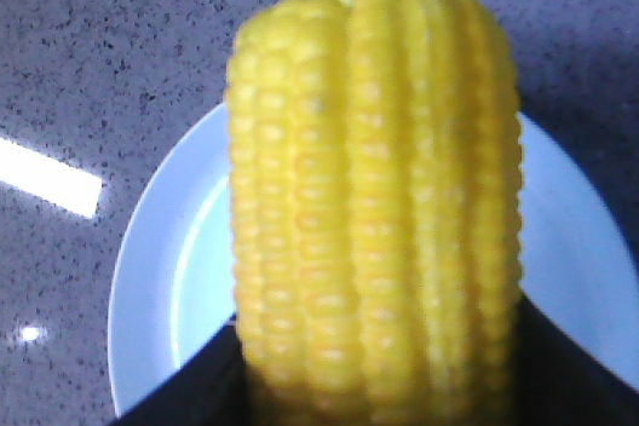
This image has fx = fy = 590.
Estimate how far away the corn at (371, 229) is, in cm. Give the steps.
Real size: about 4.1 cm
Edges: (234, 236), (519, 223)
Size in the image = sqrt((519 - 234)^2 + (236 - 223)^2) = 285 px
Distance from the camera = focal length * real size / size in the image = 590 * 4.1 / 285 = 8.5 cm
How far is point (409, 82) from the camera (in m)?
0.080
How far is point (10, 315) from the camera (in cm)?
26.4
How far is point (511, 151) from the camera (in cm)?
8.6
